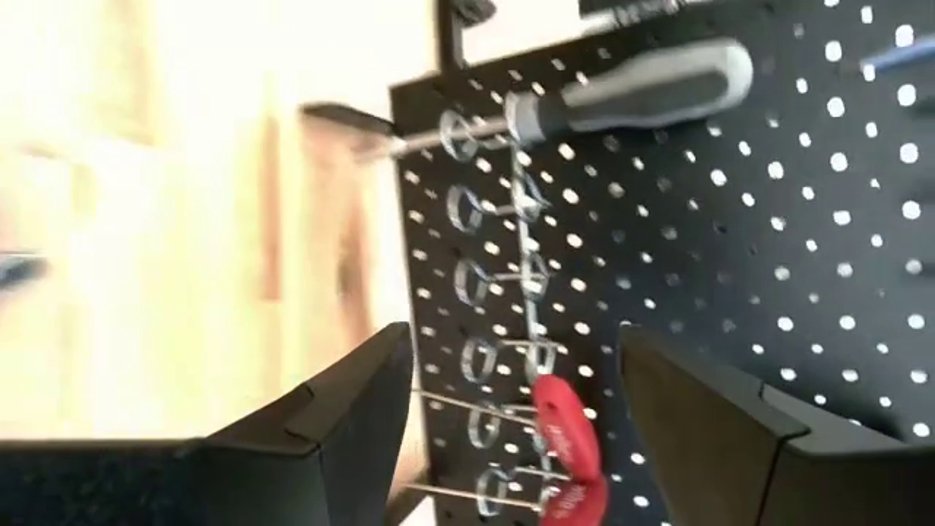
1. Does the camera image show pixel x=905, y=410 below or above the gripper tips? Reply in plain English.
Pixel x=905, y=410 appears below the gripper tips in the camera image.
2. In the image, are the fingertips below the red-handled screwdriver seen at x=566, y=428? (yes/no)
No.
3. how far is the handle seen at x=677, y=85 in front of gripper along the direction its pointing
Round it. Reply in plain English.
To be level with the handle seen at x=677, y=85, the gripper must still advance 11 centimeters.
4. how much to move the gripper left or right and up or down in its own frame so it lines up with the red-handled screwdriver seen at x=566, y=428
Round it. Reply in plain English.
The in-plane displacement from the gripper axis to the red-handled screwdriver seen at x=566, y=428 amounts to 3 centimeters right and 10 centimeters down.
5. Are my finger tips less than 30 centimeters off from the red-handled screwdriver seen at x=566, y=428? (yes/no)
Yes
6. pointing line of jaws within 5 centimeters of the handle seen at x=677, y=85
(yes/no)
No
